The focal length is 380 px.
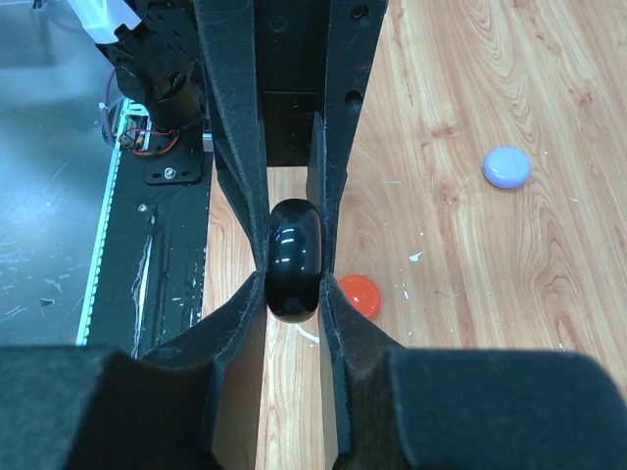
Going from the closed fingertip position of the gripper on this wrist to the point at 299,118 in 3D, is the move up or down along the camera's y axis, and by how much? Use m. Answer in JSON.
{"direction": "up", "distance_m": 0.076}

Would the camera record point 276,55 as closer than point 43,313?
Yes

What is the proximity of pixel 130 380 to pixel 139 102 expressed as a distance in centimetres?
42.9

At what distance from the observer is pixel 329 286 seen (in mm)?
126

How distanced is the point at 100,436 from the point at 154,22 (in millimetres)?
308

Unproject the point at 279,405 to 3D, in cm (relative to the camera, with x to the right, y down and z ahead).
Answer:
(-2.9, 16.2, 35.6)

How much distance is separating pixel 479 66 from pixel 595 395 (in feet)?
1.834

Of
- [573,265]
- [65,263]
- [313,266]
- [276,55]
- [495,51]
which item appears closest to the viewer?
[313,266]

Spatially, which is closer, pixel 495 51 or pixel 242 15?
pixel 242 15

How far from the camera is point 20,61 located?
549 millimetres

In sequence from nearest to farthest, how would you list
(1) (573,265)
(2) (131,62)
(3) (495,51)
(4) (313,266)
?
(4) (313,266) < (2) (131,62) < (1) (573,265) < (3) (495,51)

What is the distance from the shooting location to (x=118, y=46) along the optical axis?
34.5 cm

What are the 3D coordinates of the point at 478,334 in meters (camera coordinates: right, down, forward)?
(0.164, 0.099, 0.369)

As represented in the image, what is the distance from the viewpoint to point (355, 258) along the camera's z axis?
1.335 ft

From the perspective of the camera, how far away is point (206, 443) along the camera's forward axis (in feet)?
0.218

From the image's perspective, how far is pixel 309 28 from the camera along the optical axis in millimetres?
154

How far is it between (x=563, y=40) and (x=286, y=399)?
1.878 ft

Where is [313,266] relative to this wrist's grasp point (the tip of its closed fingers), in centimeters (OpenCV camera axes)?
(0.8, -0.8, -1.6)

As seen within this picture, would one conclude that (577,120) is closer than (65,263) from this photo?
No

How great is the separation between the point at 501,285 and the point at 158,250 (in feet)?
1.204

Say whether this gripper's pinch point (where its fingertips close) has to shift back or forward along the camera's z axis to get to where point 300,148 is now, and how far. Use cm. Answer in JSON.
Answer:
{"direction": "forward", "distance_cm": 5.7}

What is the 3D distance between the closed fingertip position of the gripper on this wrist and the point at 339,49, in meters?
0.095

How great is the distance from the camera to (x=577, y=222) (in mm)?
407

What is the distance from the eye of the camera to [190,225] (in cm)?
43.3

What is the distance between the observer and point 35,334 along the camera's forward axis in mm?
392

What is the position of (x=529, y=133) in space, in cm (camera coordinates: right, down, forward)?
(26.3, -11.9, 45.4)

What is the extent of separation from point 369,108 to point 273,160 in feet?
1.018
